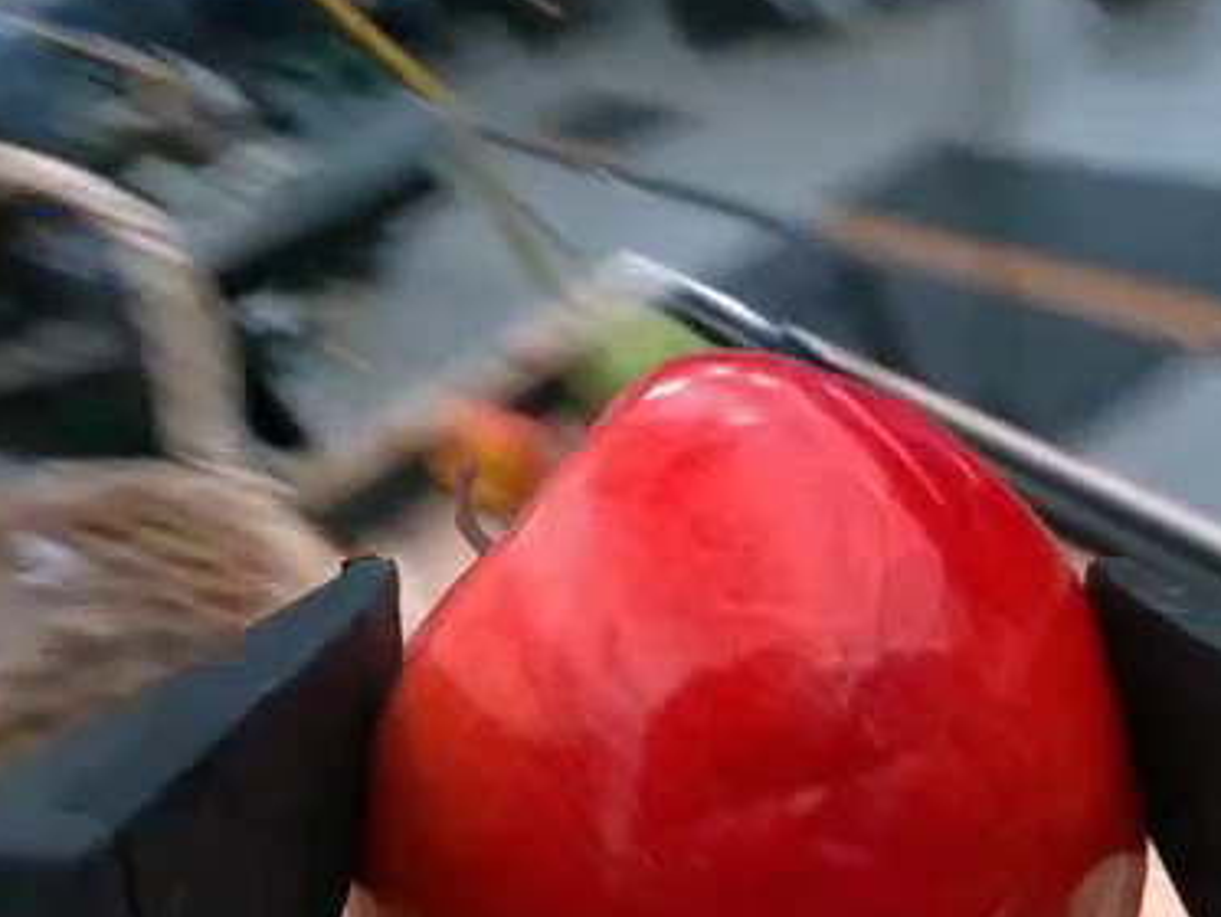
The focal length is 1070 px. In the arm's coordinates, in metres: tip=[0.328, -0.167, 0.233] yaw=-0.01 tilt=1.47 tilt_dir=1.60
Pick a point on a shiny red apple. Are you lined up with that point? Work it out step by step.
Shiny red apple: at (747, 679)
Spot straight below the gripper: (759, 599)
Gap right in the picture ≈ 0.001 m
Gap up in the picture ≈ -0.027 m
Picture right, in the arm's axes = (cos(yaw), sin(yaw)) = (cos(-0.01), sin(-0.01)) = (1.000, -0.010)
Picture up, in the arm's axes = (-sin(yaw), cos(yaw)) = (0.010, 1.000)
Move = gap right * picture right + gap up * picture up = 0.001 * (1.000, -0.010) + (-0.027) * (0.010, 1.000) = (0.001, -0.027) m
Goal = tip + move = (0.328, -0.167) + (0.001, -0.027) = (0.329, -0.194) m
Length of the move = sqrt(0.001^2 + (-0.027)^2) = 0.027 m
Lined up (within 0.02 m)? 0.027 >= 0.02, so no
